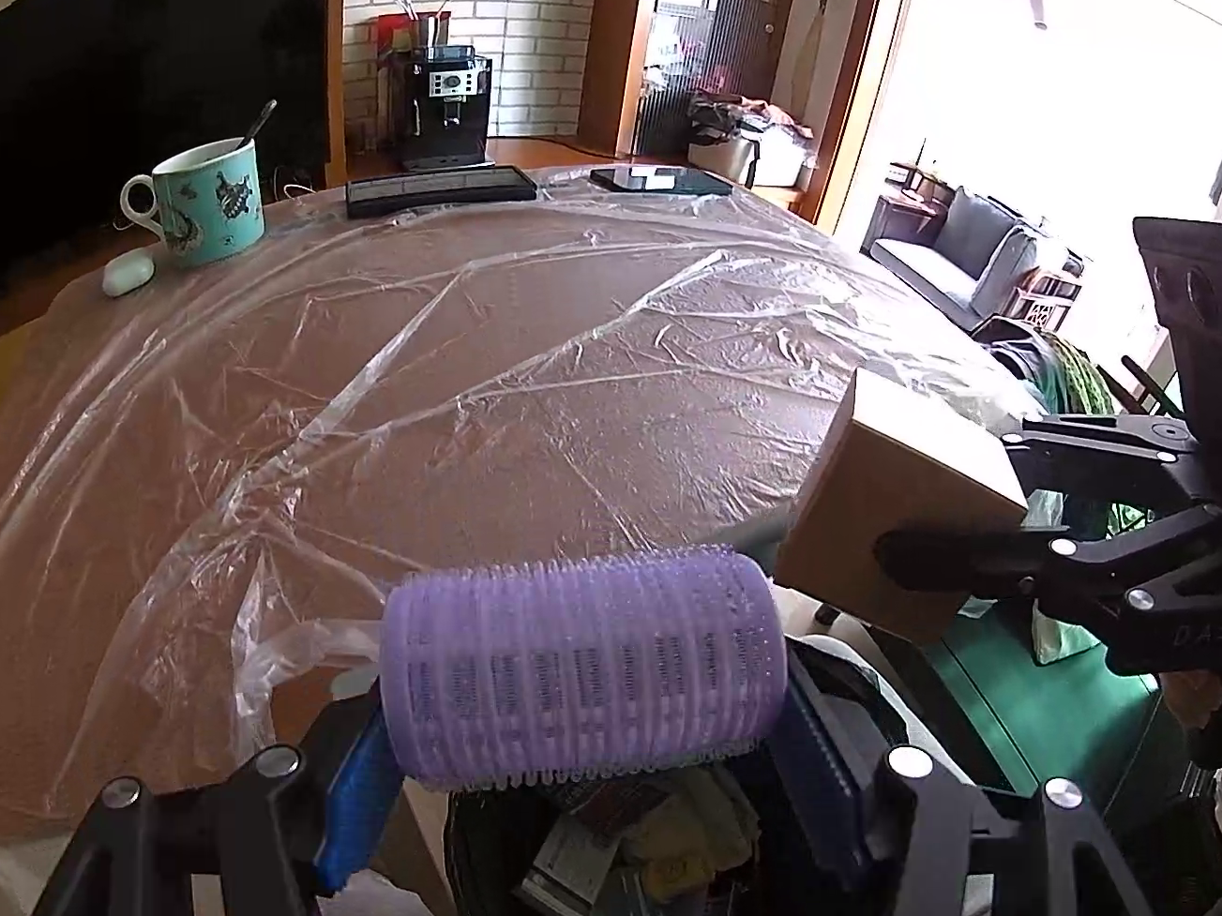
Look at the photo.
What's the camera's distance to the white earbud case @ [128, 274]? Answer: 29.5cm.
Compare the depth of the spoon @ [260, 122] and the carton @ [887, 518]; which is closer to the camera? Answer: The carton.
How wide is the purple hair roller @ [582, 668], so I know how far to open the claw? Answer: 3.8cm.
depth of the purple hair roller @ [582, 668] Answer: 8.7cm.
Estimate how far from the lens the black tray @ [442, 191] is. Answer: 39.9cm.
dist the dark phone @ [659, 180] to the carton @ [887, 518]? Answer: 49.0cm.
